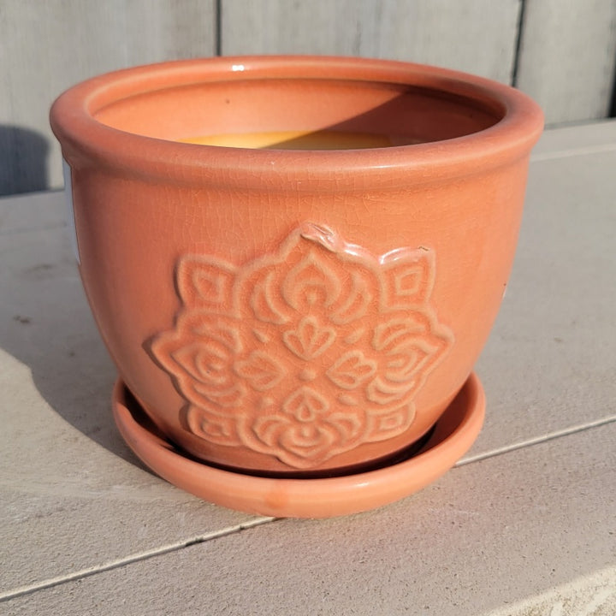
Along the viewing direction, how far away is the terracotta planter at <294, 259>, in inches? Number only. 15.0
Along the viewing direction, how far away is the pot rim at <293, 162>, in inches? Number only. 14.5
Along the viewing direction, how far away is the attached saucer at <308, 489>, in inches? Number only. 16.7
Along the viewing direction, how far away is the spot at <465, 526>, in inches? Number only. 17.5
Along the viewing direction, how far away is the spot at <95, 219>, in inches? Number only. 16.0
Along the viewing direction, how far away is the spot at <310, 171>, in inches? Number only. 14.5
